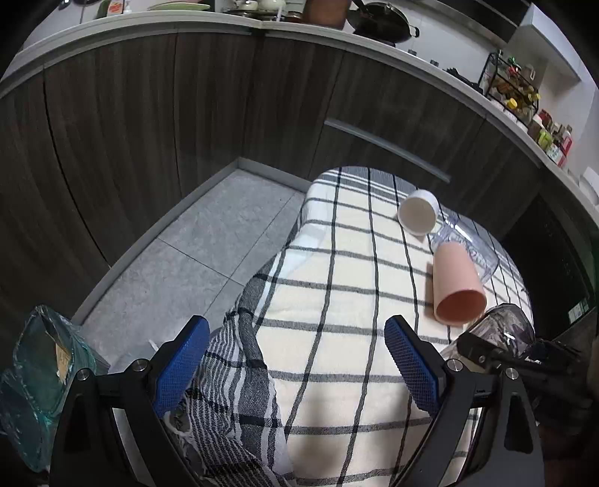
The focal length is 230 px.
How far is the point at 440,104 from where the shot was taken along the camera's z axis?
0.612 m

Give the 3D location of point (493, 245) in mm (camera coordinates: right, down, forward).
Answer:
(513, -23, 436)

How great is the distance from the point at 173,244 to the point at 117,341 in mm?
443

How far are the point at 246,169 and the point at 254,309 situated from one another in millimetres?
1145

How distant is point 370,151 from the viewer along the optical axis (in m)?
0.881

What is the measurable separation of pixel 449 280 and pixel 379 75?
0.822 meters

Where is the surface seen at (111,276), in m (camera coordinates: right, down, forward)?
(-0.652, 0.078, 0.608)

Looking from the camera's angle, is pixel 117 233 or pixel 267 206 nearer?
pixel 117 233

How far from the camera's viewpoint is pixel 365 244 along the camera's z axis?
1.042ft

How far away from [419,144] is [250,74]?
0.799 m

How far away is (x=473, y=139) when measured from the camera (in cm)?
63.3

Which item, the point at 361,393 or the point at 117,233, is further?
the point at 117,233

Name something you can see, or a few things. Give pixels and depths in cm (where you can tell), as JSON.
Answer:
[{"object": "cloth-covered table", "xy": [337, 299], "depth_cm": 25.0}, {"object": "clear plastic cup", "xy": [468, 244]}, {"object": "teal bag", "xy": [34, 374]}, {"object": "pink cup", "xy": [456, 285], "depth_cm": 22.5}, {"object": "white cup", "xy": [417, 211], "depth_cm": 33.8}, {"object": "grey tiled floor", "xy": [209, 244], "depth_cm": 87.8}]

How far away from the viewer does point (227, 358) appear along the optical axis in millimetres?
175

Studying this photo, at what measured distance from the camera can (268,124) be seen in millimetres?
966

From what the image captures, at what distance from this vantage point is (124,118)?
1.311ft

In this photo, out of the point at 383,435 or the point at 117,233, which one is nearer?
the point at 383,435

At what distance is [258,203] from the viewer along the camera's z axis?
1083 mm
